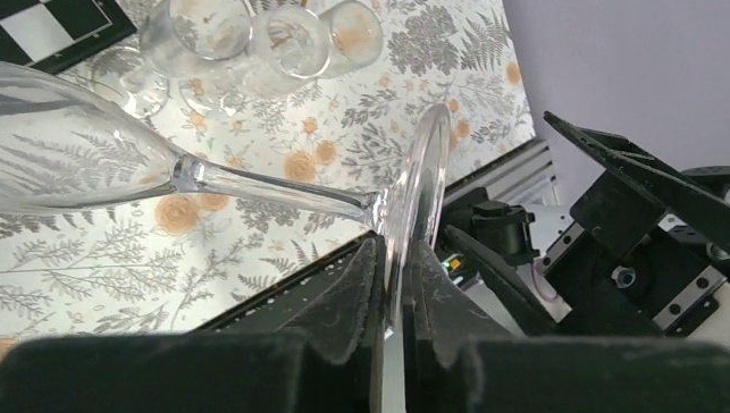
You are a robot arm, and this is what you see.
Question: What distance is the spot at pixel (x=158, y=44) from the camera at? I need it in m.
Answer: 0.324 meters

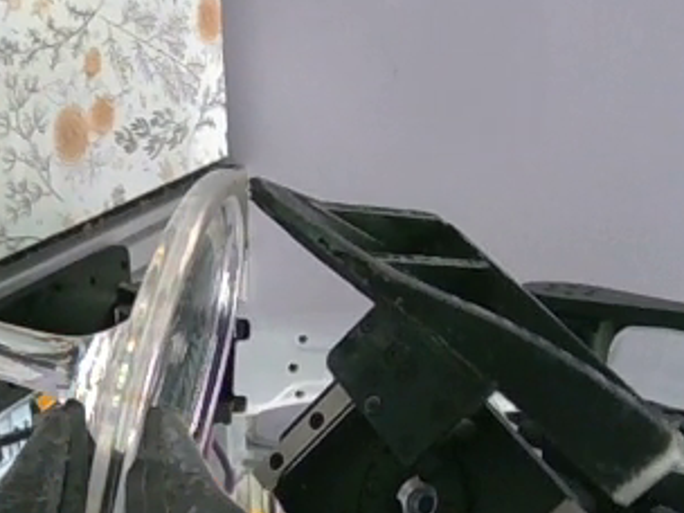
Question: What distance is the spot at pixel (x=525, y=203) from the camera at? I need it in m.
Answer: 0.839 meters

